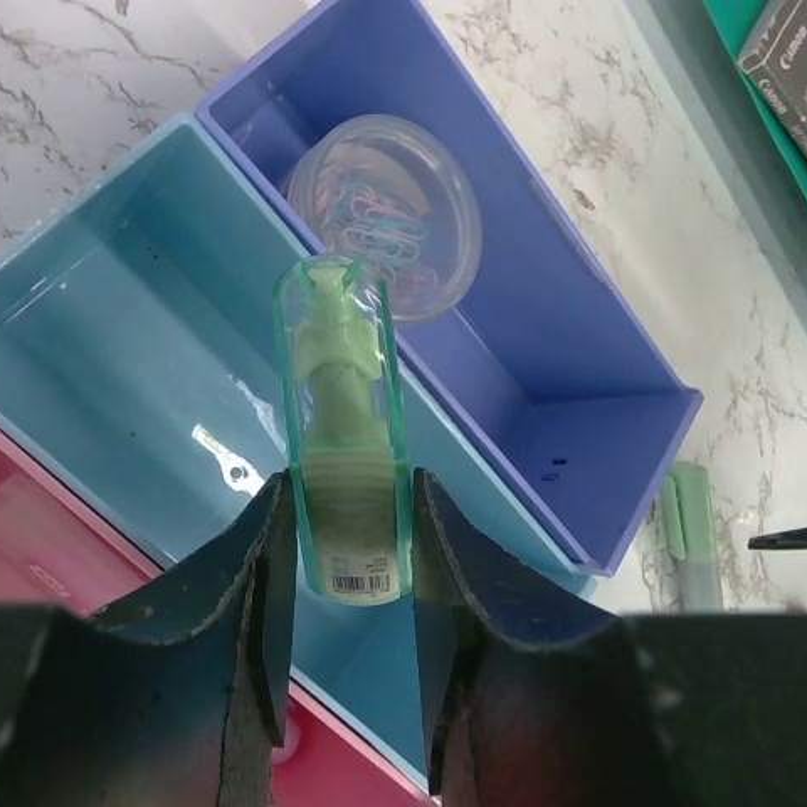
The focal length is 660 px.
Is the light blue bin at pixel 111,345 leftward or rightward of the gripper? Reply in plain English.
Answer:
Horizontally, the light blue bin at pixel 111,345 is offset from the gripper to the left.
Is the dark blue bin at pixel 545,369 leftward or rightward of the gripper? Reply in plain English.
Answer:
Horizontally, the dark blue bin at pixel 545,369 is offset from the gripper to the right.
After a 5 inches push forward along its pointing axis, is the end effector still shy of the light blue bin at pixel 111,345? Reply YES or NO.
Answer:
NO
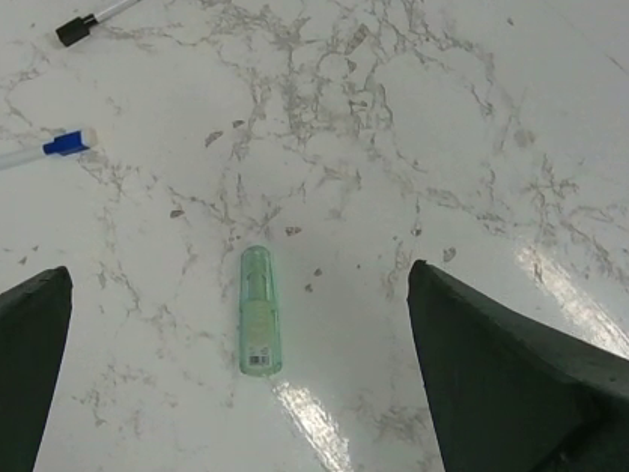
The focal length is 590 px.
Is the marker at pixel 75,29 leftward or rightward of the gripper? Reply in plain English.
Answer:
Horizontally, the marker at pixel 75,29 is offset from the gripper to the left.
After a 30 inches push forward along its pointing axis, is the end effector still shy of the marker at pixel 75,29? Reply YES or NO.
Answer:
NO
